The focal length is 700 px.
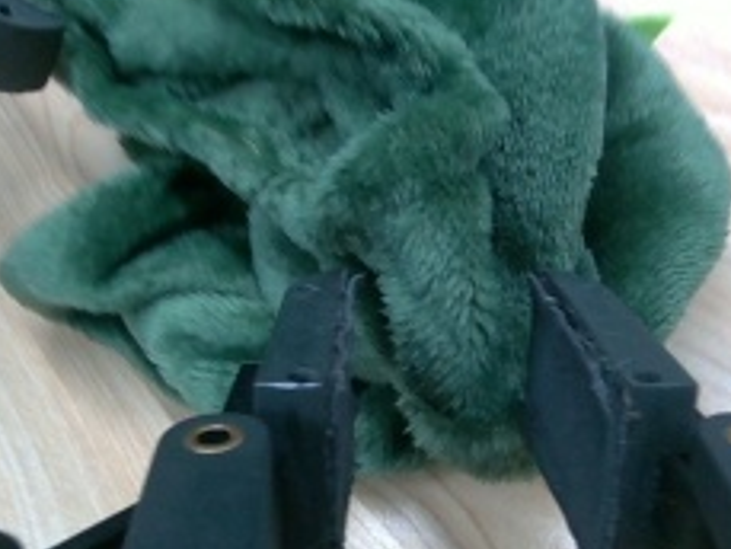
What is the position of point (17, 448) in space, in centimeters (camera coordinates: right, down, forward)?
(-8.2, 4.1, 16.6)

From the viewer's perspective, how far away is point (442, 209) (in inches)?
4.14

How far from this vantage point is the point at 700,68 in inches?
7.64

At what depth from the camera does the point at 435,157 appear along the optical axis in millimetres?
102

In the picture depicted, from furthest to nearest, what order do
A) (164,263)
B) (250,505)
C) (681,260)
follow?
(164,263)
(681,260)
(250,505)

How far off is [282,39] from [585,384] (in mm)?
87

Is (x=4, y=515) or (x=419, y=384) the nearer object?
(x=419, y=384)

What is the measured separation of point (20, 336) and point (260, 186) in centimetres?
10.4

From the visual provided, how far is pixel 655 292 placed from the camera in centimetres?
11.0

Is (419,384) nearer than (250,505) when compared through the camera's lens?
No

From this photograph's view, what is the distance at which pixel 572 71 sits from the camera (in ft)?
0.377

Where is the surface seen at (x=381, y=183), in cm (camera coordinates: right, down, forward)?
(0.2, -1.3, 9.7)

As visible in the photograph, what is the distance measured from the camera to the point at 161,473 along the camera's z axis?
62 millimetres

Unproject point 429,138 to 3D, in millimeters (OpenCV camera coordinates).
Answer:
(9, -19, 100)

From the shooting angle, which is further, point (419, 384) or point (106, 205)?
point (106, 205)

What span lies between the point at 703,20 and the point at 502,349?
158 mm

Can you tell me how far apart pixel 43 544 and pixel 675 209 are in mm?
146

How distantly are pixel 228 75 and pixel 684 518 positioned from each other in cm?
10.2

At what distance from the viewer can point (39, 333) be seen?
7.21 inches

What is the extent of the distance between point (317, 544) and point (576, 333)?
38 millimetres

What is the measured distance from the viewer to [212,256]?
0.467 ft

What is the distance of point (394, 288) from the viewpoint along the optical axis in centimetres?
9.7

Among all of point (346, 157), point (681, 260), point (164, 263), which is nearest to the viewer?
point (346, 157)
